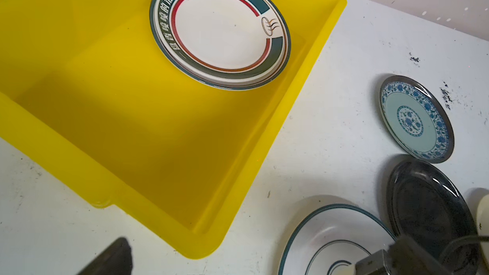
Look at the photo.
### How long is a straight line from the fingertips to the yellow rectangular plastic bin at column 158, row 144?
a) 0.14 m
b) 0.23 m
b

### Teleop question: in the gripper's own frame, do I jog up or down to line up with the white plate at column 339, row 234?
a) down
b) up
a

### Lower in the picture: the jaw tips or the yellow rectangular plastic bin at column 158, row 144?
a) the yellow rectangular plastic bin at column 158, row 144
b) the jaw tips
b

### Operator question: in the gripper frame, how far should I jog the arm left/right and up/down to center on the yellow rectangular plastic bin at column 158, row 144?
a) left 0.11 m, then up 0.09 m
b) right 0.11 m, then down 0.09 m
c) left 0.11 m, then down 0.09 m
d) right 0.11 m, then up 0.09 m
c

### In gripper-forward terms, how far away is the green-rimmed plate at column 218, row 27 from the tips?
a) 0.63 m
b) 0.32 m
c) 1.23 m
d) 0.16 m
b

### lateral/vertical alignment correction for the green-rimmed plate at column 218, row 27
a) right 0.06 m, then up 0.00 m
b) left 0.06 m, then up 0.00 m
b

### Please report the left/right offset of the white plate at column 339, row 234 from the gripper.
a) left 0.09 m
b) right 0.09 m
b

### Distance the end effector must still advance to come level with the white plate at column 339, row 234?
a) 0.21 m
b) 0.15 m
b

